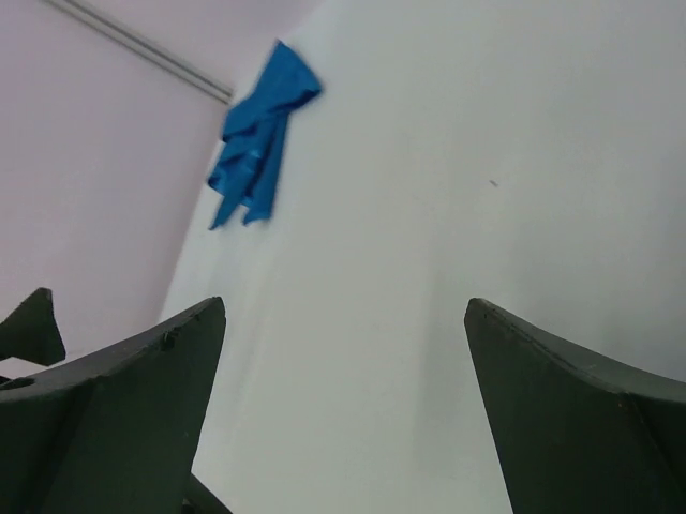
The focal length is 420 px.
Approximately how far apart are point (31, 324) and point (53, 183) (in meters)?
0.48

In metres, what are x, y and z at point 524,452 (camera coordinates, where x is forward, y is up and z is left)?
(0.102, -0.047, -0.043)

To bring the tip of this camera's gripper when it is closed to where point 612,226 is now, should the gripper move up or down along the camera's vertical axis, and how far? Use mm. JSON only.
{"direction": "up", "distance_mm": 33}

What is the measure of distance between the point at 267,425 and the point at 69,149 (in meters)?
0.69

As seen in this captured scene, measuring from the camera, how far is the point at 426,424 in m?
0.25

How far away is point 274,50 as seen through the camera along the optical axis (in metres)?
0.70

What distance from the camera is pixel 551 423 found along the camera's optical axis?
0.09 metres

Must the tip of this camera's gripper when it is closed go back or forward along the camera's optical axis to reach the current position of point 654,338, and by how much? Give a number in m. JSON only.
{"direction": "forward", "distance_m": 0.025}

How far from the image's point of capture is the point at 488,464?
21.3 centimetres

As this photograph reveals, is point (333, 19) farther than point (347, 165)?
Yes

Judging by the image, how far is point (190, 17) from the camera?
0.77m

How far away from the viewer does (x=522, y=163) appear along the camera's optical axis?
0.26 m

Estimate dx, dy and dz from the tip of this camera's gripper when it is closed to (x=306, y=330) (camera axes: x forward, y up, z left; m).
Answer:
(0.242, -0.049, 0.038)

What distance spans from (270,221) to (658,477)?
51.3 centimetres

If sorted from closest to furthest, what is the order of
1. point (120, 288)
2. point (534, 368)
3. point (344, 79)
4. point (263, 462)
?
point (534, 368) < point (263, 462) < point (344, 79) < point (120, 288)

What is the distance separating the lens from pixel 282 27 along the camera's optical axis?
73.7 centimetres

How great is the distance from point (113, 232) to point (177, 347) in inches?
31.82

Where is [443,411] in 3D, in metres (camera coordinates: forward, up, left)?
(0.245, -0.089, -0.056)

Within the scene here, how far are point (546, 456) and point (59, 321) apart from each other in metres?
0.85

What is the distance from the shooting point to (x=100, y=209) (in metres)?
0.79

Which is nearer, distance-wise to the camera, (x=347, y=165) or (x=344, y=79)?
(x=347, y=165)

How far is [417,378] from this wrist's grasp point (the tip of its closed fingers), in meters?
0.14

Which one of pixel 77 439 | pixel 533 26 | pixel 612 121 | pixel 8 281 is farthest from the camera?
pixel 8 281

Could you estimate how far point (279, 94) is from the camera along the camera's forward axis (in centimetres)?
63.3

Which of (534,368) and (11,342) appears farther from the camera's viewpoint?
(11,342)

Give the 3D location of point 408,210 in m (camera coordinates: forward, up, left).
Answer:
(0.331, 0.039, -0.048)

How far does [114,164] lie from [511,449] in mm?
897
